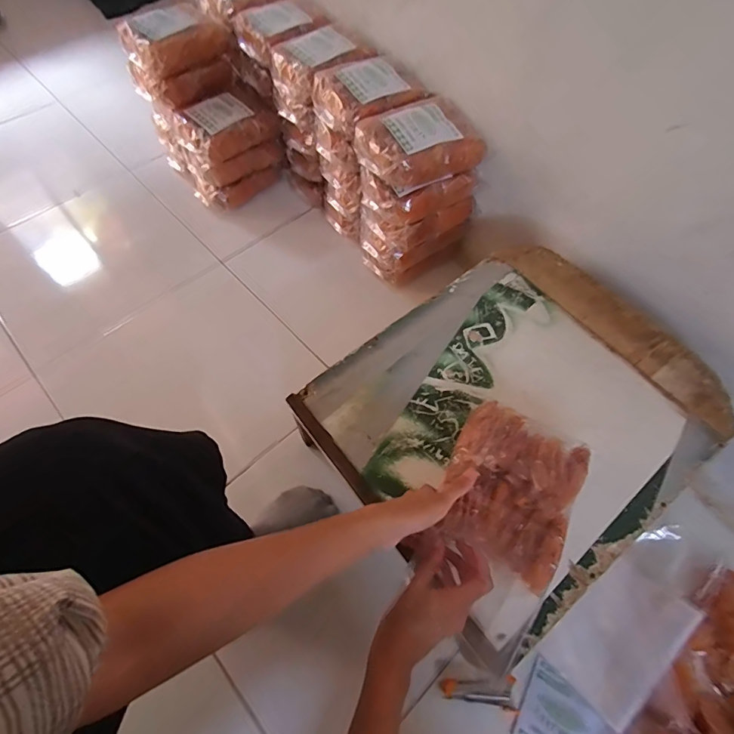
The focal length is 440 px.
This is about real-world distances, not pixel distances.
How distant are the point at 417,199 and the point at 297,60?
1.139 feet

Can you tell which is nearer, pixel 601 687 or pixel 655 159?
pixel 655 159

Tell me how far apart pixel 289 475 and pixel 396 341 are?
0.914 feet

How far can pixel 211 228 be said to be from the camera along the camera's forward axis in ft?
3.305

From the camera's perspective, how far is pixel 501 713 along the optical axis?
53.3cm

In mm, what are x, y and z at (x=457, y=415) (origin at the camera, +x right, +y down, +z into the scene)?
(119, 64, 568)

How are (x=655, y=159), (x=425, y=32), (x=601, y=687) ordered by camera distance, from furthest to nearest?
(x=425, y=32) > (x=601, y=687) > (x=655, y=159)

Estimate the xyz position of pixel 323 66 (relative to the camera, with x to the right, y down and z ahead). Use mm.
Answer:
(-75, -522, 757)

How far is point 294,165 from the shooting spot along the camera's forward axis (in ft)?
3.131

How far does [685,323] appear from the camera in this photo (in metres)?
0.558

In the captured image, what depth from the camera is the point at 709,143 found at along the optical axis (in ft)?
1.465

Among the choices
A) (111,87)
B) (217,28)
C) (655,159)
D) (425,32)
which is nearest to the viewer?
(655,159)

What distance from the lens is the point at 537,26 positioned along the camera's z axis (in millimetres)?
520

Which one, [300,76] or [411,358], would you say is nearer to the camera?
[411,358]

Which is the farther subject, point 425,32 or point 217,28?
point 217,28

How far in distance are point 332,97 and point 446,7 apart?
0.685ft

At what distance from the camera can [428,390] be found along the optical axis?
0.588m

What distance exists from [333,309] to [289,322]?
99mm

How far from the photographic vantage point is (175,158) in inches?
40.01

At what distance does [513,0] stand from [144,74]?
0.681 meters

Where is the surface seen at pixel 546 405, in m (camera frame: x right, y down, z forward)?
(0.239, 0.052, 0.580)

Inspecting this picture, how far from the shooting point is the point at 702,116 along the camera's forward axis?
0.439 m

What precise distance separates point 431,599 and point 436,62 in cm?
78.6
